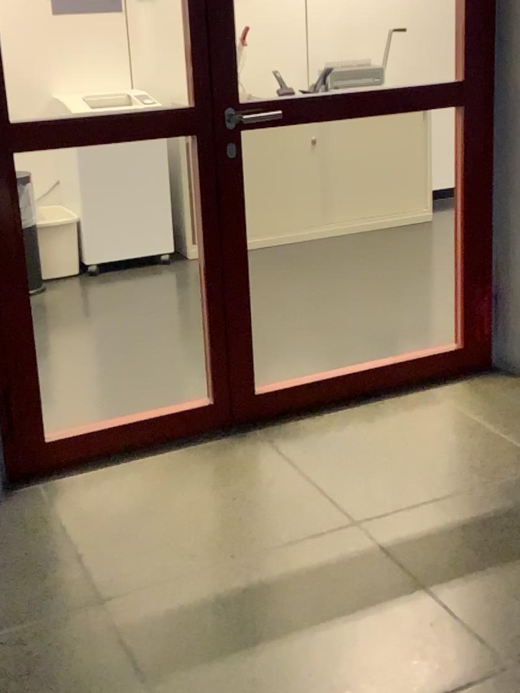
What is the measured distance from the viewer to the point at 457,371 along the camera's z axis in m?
3.78

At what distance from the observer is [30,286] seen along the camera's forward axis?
10.3 ft

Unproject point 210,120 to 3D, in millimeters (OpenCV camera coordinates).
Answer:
(-156, -709, 3109)

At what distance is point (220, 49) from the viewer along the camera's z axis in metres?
3.07

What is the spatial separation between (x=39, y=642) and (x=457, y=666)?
37.3 inches

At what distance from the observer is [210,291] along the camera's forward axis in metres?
3.33

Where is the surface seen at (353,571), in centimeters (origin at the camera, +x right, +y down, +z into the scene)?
(24, 57, 263)

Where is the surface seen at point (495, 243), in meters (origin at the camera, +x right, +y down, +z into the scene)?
(0.86, -0.38, 3.65)

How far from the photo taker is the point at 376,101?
3.45 m

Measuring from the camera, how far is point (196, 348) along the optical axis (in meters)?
4.25

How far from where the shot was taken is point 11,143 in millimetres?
2859

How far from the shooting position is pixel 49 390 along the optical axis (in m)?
3.82

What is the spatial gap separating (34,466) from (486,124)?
6.27 ft

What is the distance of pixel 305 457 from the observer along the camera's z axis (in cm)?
325

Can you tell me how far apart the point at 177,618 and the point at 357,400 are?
136 cm
